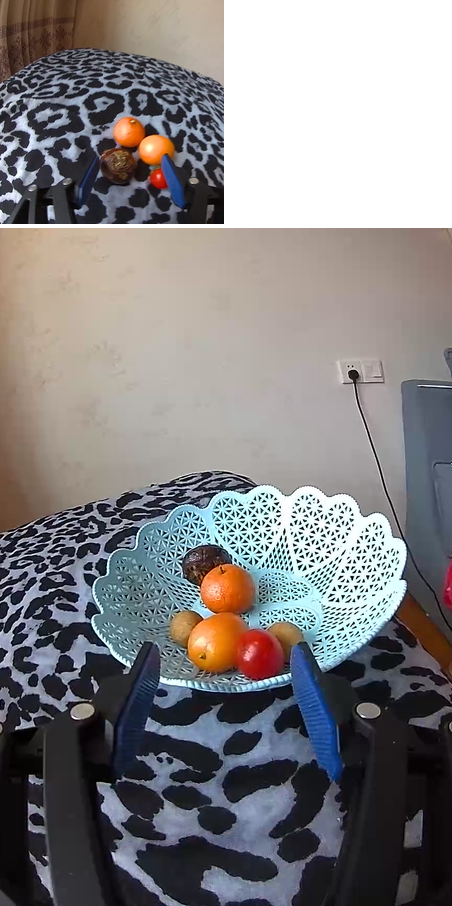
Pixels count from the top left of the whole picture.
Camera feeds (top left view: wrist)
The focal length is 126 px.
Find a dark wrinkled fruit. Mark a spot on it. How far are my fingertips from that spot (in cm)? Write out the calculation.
Where the fingertips would meet: at (130, 156), depth ≈ 13.1 cm
Dark wrinkled fruit: at (118, 165), depth ≈ 12.4 cm
Ahead = object depth − fingertip depth = 12.4 − 13.1 = -0.7 cm
Right of the fingertips ≈ -1.2 cm
Down from the fingertips ≈ 0.8 cm
Distance = √(ahead² + right² + down²) = √((-0.7)² + (-1.2)² + 0.8²) = 1.6 cm
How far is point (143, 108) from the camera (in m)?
0.22
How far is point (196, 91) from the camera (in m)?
0.32
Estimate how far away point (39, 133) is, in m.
0.14
